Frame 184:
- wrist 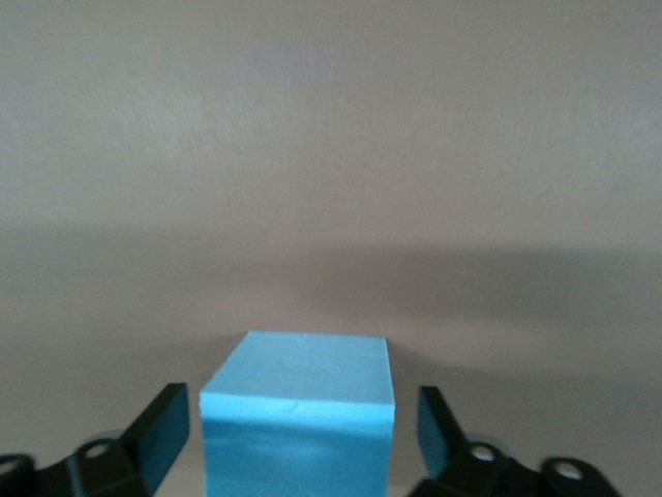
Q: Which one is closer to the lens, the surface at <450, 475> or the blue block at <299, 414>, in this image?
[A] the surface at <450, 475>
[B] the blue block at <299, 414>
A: [A]
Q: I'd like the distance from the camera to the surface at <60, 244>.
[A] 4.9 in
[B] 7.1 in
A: [B]
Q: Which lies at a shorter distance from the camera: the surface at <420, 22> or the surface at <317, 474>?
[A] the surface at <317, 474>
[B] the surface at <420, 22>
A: [A]
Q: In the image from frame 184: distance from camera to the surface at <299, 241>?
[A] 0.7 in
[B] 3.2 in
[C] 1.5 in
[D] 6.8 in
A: [D]
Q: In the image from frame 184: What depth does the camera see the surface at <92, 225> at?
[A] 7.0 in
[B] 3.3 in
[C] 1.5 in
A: [A]
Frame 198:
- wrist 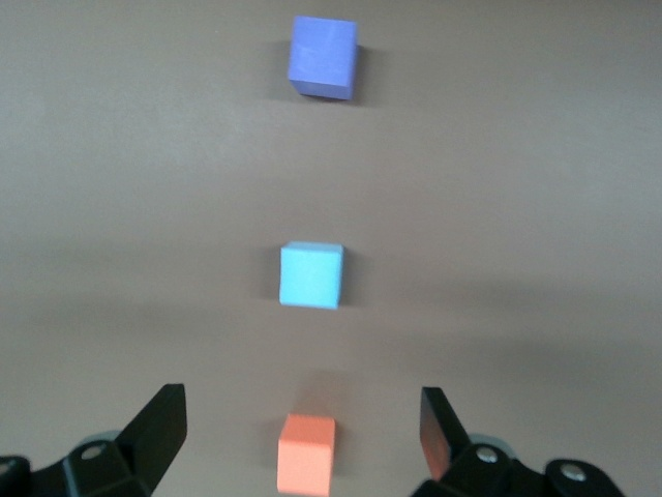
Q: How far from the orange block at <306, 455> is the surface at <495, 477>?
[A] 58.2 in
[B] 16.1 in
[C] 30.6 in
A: [B]
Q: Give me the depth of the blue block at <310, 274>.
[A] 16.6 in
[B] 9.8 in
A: [A]
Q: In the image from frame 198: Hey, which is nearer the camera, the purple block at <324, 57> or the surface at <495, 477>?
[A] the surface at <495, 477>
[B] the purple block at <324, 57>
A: [A]
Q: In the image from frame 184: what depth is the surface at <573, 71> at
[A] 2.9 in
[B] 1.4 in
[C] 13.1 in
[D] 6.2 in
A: [D]
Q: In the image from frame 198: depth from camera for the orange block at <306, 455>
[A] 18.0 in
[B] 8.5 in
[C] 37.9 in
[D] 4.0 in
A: [A]
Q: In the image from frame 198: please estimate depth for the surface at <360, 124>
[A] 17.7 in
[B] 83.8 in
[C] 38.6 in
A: [A]
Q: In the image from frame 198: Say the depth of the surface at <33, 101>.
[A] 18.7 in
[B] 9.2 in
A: [A]
